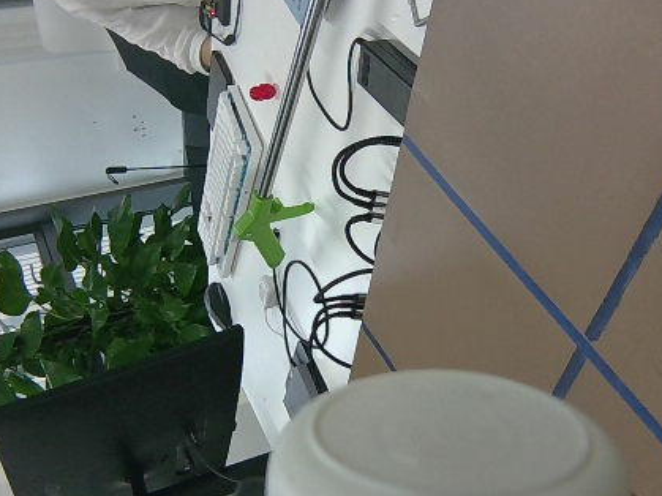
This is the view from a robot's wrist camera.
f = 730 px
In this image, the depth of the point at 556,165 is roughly 18 in.
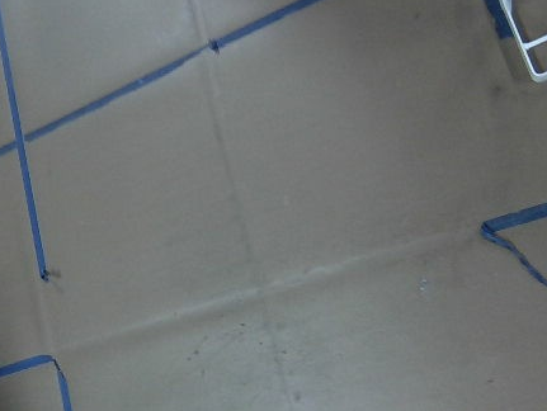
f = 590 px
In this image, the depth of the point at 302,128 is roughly 21 in.
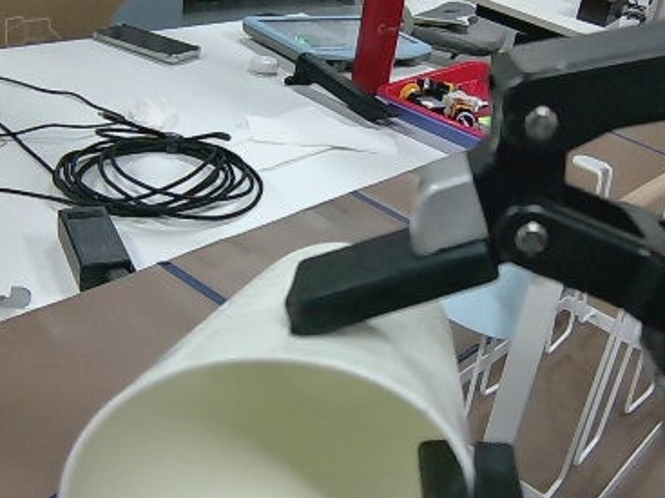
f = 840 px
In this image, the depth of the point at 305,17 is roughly 62 in.
